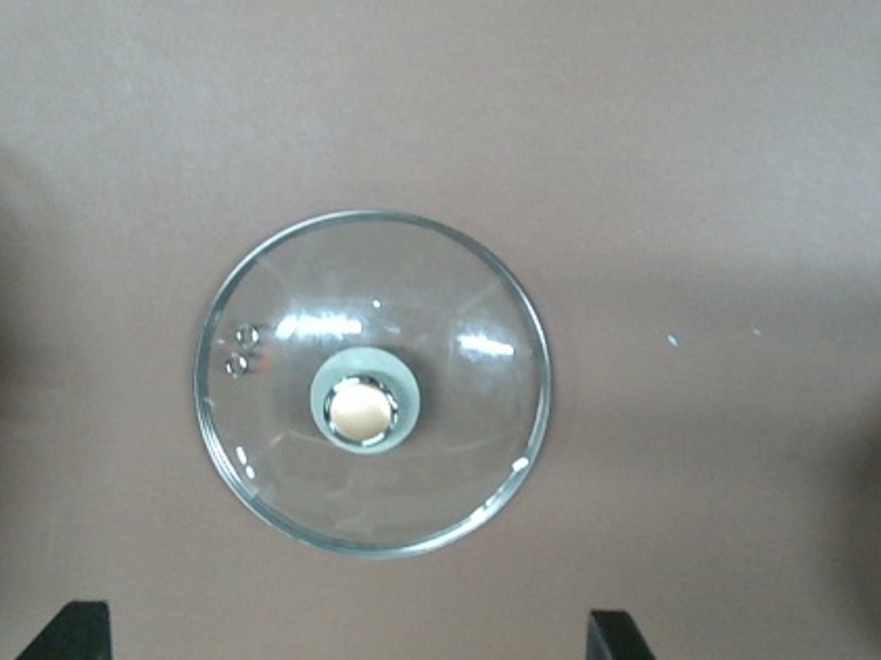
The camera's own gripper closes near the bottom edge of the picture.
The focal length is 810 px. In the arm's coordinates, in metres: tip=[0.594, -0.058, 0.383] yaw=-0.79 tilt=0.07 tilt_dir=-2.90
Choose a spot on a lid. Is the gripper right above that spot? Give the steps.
Lid: pixel (374, 370)
Going straight down, the gripper lands at: (406, 361)
Offset right in the picture ≈ -0.019 m
Offset up in the picture ≈ -0.004 m
Picture right, in the arm's axes = (cos(yaw), sin(yaw)) = (cos(-0.79), sin(-0.79)) = (0.704, -0.710)
Picture up, in the arm's axes = (-sin(yaw), cos(yaw)) = (0.710, 0.704)
Move = offset right * picture right + offset up * picture up = -0.019 * (0.704, -0.710) + (-0.004) * (0.710, 0.704) = (-0.016, 0.011) m
Target = tip + move = (0.594, -0.058) + (-0.016, 0.011) = (0.578, -0.047) m
Distance to move = sqrt((-0.016)^2 + 0.011^2) = 0.019 m
Lined up (within 0.02 m)? 0.019 < 0.02, so yes
